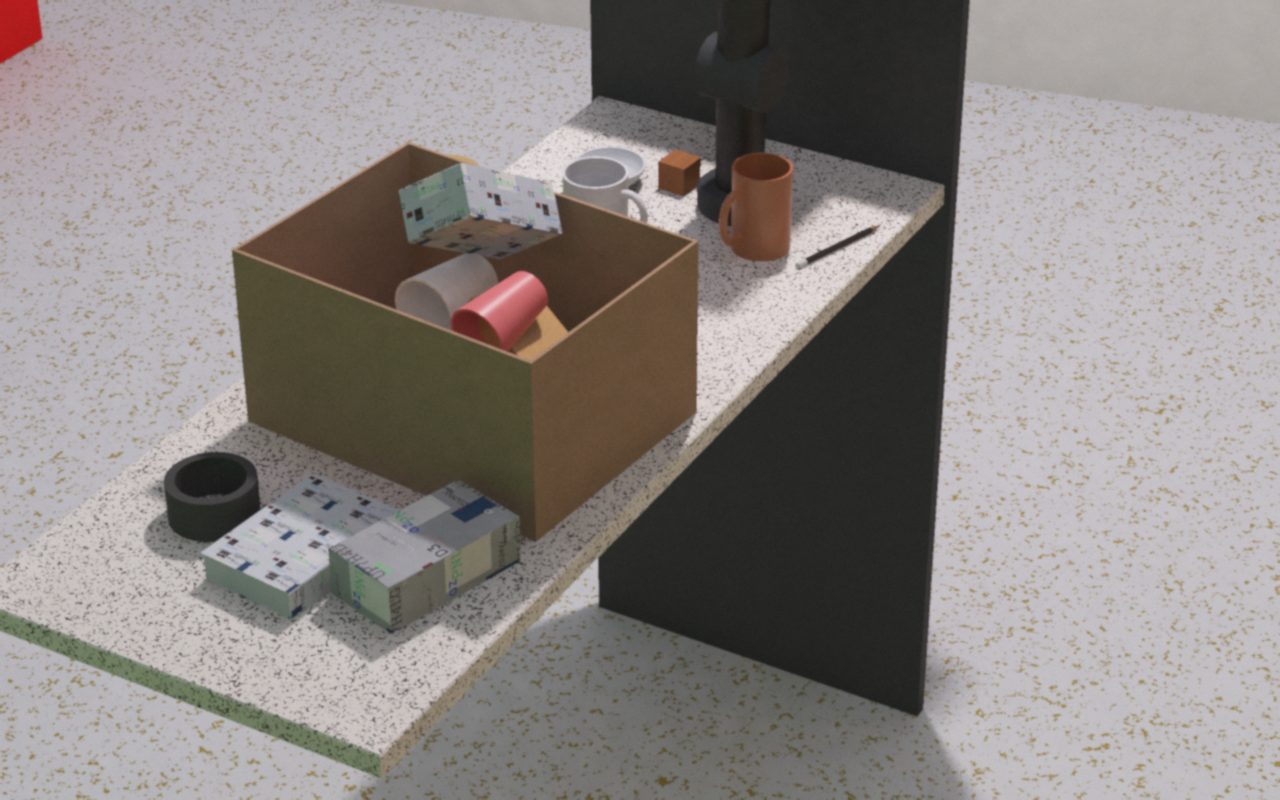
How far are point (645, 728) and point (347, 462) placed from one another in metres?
1.099

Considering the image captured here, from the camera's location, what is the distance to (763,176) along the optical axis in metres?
3.458

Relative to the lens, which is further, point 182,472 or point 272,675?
point 182,472

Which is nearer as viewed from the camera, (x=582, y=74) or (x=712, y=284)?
(x=712, y=284)

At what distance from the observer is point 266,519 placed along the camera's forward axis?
293.5 centimetres

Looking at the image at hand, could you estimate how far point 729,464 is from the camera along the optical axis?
401.8 cm

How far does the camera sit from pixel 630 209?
3552 millimetres

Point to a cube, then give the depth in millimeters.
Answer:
[679,172], 3565 millimeters

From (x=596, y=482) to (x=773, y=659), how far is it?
1.197 meters

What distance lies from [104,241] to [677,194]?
6.374ft

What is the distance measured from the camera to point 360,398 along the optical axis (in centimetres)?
301.9

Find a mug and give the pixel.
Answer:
(759, 207)

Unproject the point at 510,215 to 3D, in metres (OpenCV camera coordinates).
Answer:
(-0.139, -0.198, 3.040)

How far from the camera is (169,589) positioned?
9.486 feet

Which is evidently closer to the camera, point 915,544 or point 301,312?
point 301,312

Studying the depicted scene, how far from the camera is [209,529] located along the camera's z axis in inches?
116.18

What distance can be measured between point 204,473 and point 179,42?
3.068 metres

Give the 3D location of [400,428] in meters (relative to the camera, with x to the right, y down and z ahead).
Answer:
(-0.254, 0.030, 3.003)

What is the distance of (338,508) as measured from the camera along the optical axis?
2951 millimetres
